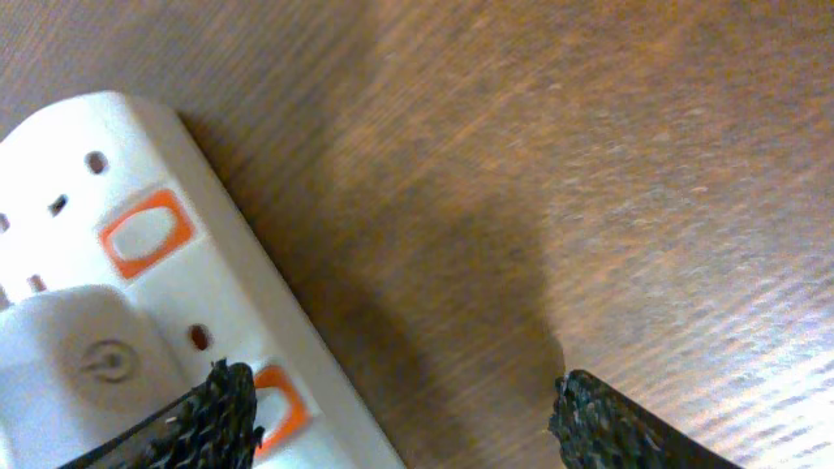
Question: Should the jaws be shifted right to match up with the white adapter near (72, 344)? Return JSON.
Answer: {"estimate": false}

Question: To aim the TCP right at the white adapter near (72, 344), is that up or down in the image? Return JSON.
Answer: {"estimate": "up"}

